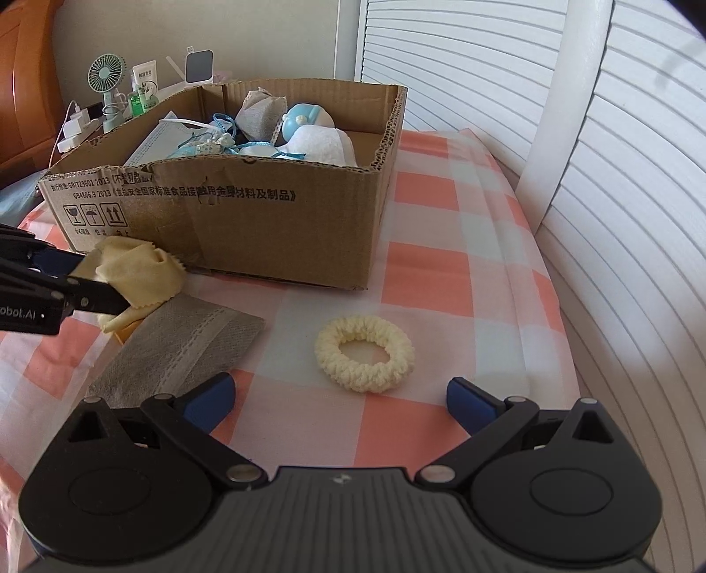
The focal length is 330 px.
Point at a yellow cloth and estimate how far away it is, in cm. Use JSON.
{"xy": [148, 275], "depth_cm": 15.7}
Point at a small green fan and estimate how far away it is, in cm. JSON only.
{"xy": [106, 72], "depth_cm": 47.7}
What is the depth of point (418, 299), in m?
0.19
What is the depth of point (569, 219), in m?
0.25
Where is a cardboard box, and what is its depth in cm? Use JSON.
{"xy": [300, 221], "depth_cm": 15.4}
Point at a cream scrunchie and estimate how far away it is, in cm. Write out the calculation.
Pixel: (356, 377)
Opposite edges: (315, 354), (414, 354)
Span in the image = 414 - 315 = 99 px
Actual span ≈ 4.8 cm
Distance from the camera = focal length · actual span / span in the image = 330 · 4.8 / 99 = 16.0 cm
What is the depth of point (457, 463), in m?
0.07
